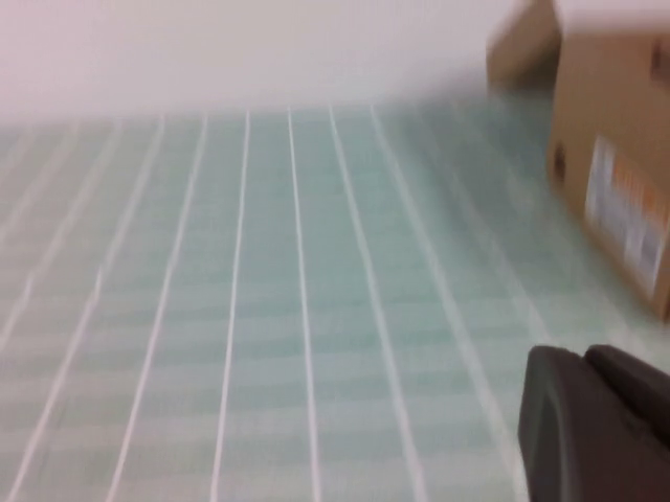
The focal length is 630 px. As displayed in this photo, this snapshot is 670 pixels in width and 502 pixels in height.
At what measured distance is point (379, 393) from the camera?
1.112ft

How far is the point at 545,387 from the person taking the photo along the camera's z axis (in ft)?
0.31

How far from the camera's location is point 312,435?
317mm

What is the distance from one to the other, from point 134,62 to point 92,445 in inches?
19.64

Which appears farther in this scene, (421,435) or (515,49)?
(515,49)

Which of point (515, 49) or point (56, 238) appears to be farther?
point (515, 49)

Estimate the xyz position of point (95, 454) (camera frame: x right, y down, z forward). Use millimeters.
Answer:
(-115, 96, 312)

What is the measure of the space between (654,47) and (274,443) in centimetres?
42.1

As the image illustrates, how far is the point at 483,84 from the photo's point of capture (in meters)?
0.74

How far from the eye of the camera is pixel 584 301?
398 millimetres

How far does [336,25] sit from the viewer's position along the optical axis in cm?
69.3

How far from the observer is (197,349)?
375 millimetres

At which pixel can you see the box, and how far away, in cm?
(612, 158), 42.1 cm

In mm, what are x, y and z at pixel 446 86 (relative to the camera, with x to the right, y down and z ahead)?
(134, -203, 740)

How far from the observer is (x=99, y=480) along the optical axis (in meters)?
0.30

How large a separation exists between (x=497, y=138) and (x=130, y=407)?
43.5cm

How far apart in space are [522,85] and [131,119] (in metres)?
0.43

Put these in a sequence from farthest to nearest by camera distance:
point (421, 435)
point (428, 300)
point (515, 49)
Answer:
point (515, 49) → point (428, 300) → point (421, 435)
